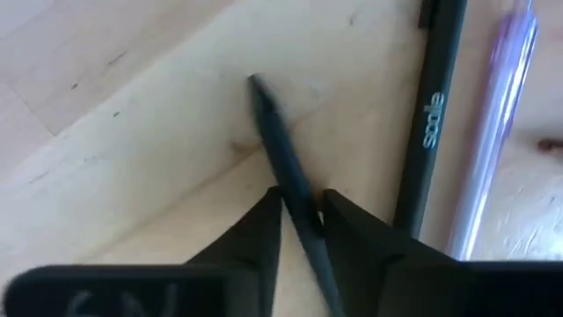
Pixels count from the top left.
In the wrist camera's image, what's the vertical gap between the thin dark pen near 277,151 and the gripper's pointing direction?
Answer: 2.8 centimeters up relative to the gripper axis.
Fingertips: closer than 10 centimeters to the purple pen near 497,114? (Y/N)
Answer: Y
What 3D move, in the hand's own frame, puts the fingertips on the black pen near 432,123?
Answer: Travel 3.2 centimeters right, 3.6 centimeters up and 1.8 centimeters back.
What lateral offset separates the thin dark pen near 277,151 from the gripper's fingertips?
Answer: 1.1 centimeters left, more or less.
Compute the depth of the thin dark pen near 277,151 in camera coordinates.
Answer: It's roughly 8.2 centimeters from the lens.
